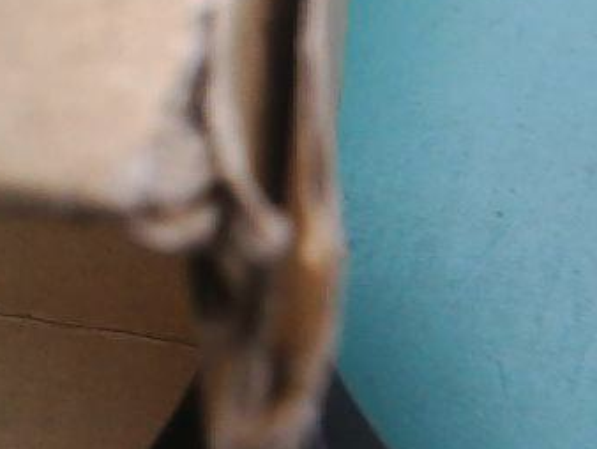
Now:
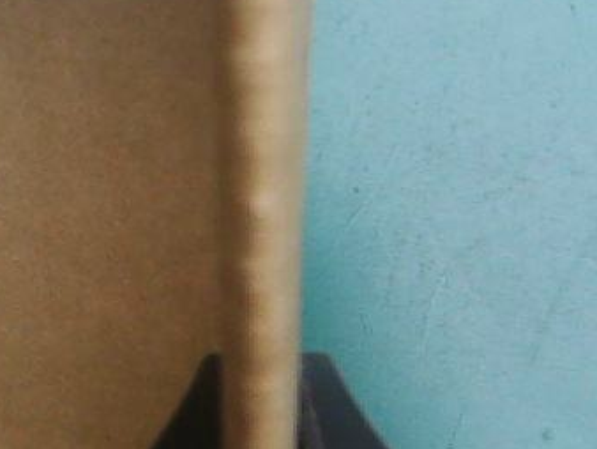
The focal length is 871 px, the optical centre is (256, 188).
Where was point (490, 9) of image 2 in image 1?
out of view
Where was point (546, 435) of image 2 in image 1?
out of view
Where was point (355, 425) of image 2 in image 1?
on the gripper
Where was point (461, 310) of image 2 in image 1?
out of view
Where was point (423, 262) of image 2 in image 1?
[579, 301]
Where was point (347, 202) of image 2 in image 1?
[489, 225]
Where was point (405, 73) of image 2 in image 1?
[567, 81]
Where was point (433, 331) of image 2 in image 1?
[589, 384]
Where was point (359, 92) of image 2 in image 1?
[511, 101]
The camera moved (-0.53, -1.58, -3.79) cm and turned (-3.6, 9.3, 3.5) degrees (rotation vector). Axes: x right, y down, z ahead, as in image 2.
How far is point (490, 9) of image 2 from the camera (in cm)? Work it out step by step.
Match in image 1: out of view, so can't triangulate
Depth by eye ~ 36.4 cm
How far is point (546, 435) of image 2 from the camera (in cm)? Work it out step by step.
Match in image 1: out of view, so can't triangulate
Depth by eye ~ 32.9 cm
